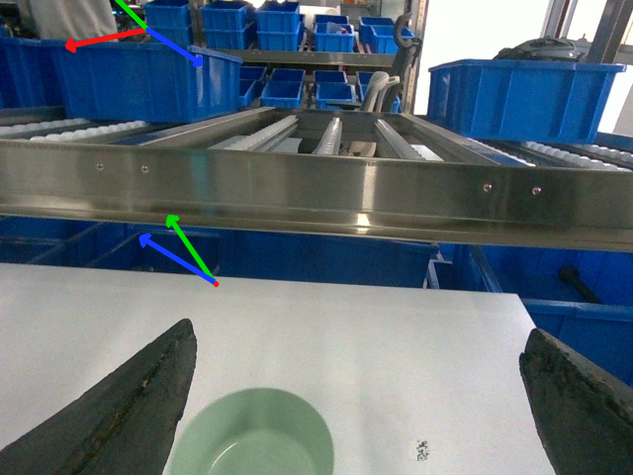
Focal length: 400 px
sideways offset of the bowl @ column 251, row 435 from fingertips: left 7.5 centimeters
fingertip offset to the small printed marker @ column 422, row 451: right 7.3 centimeters, down 25.5 centimeters and forward 13.1 centimeters
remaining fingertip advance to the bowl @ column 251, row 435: 13.7 centimeters
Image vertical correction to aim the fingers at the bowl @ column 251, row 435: down
